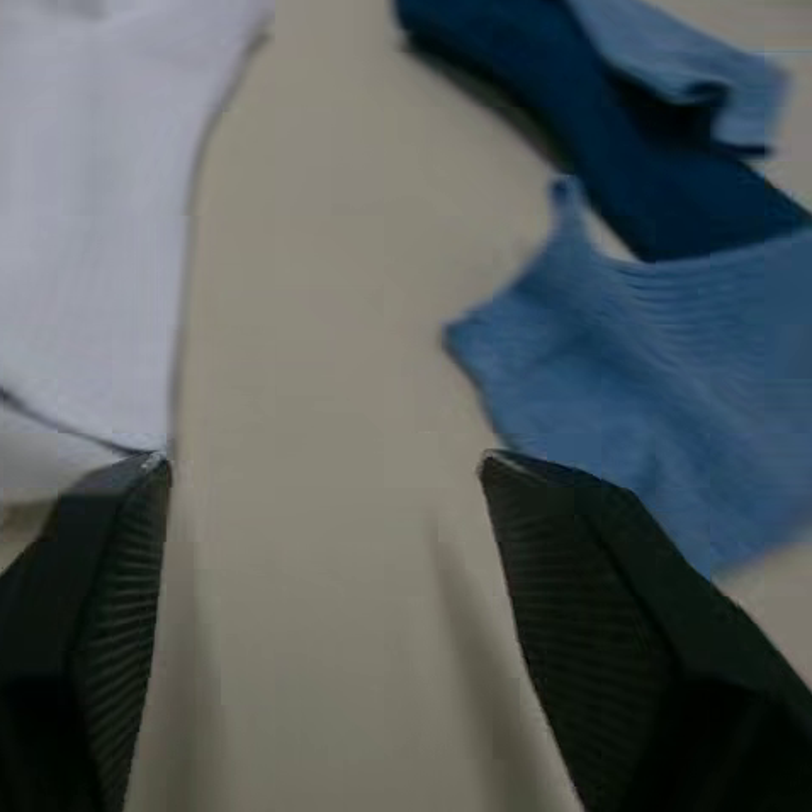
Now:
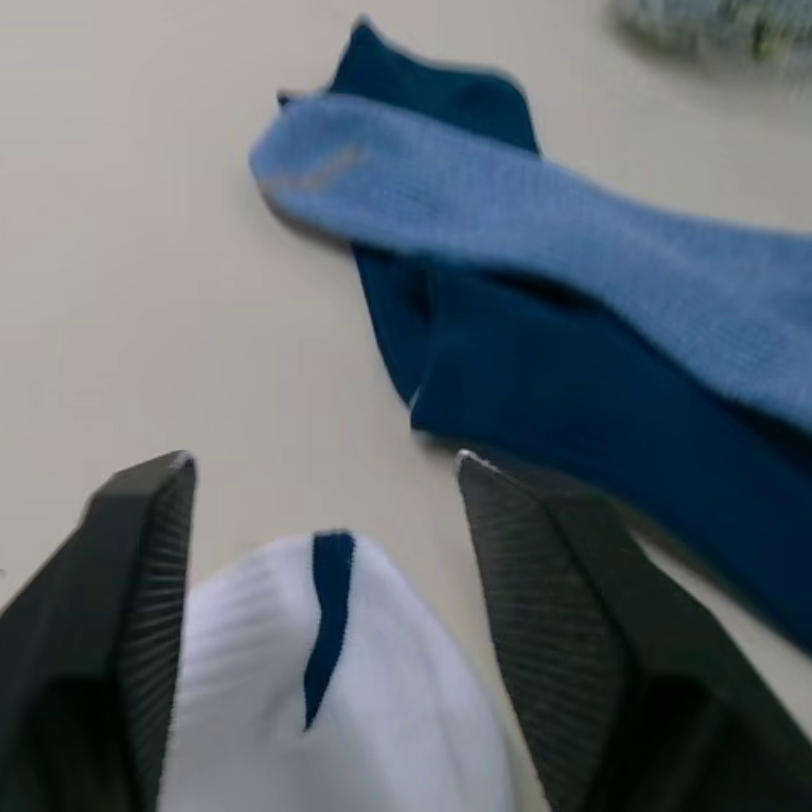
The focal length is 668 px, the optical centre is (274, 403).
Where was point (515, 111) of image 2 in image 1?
out of view
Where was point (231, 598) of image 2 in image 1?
[240, 46]
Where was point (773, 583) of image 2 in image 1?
[597, 158]
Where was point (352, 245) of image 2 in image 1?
out of view
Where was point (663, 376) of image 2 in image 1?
[578, 27]
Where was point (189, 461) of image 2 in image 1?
on the gripper
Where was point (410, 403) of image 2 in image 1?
[399, 6]
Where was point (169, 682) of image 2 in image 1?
on the gripper
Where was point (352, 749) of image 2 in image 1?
[296, 135]
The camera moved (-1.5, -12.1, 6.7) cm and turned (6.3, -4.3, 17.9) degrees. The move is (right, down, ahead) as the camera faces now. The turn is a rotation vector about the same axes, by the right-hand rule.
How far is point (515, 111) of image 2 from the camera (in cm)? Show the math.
In image 1: out of view, so can't triangulate
Estimated depth ≈ 23.6 cm
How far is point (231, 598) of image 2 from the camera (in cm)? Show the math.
In image 1: (240, 46)
Lens distortion: small
With the camera's turn undone = (240, 46) rotated by (-6.3, 4.3, -17.9) degrees = (199, 155)
Shift in y = 155 - 598 = -443 px
Pixels from centre = 155 - 403 = -248 px
Depth = (focal length × move down - pixels from centre × move ahead) / shift = (668 × (-12.1) - (-248) × 6.7) / (-443) = (-8082.8 - (-1661.6)) / (-443) = -6421.2 / (-443) = 14.5 cm
